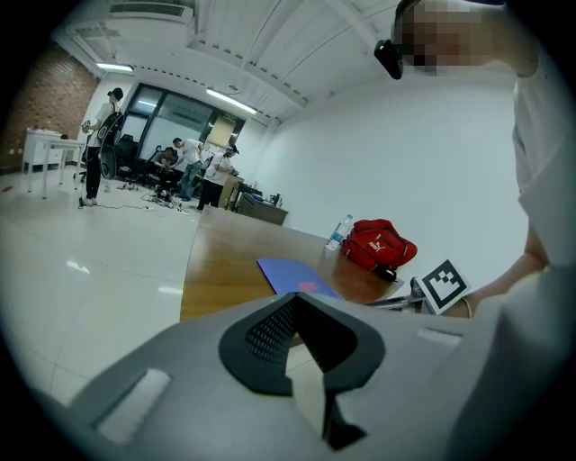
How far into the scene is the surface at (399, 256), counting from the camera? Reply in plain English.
The surface at (399, 256) has a depth from the camera of 56.5 cm.
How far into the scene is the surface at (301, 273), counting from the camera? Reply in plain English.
The surface at (301, 273) has a depth from the camera of 32.4 cm.
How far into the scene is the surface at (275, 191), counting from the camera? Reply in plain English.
The surface at (275, 191) has a depth from the camera of 222.4 cm.
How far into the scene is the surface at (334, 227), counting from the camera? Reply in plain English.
The surface at (334, 227) has a depth from the camera of 122.3 cm.
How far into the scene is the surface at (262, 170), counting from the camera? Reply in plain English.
The surface at (262, 170) has a depth from the camera of 295.9 cm.
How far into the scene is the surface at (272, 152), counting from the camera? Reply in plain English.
The surface at (272, 152) has a depth from the camera of 279.5 cm.
